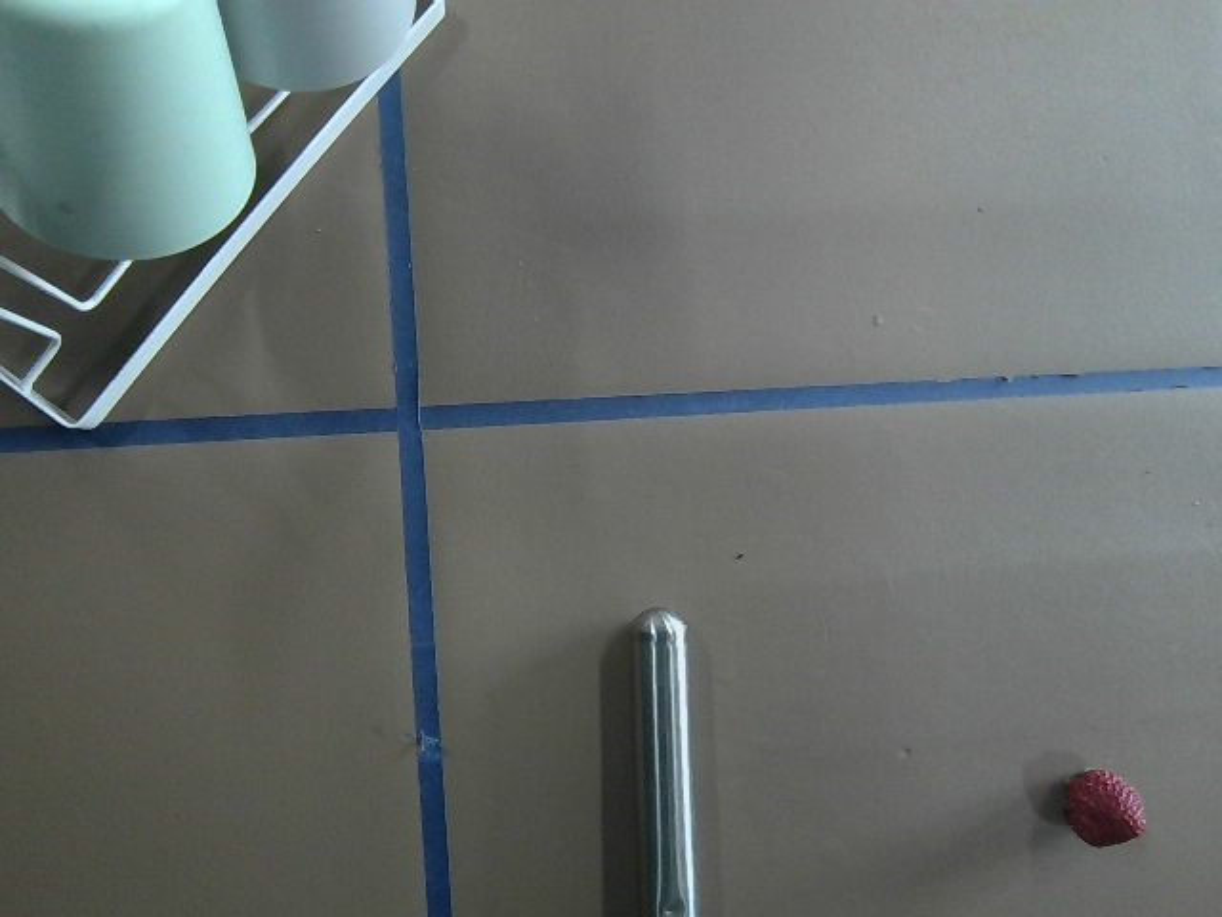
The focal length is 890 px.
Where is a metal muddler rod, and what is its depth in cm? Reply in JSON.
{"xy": [669, 826], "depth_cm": 36.0}
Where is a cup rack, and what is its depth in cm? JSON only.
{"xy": [86, 323], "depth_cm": 34.6}
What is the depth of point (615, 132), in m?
0.379
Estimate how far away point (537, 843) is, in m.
0.369
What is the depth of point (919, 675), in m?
0.393
